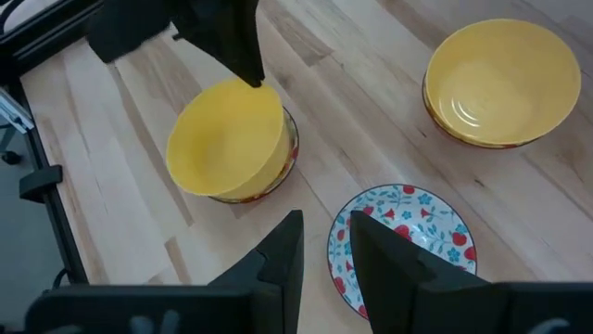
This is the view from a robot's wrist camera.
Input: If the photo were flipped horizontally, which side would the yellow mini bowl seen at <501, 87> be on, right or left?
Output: left
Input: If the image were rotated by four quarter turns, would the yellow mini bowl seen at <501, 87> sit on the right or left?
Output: right
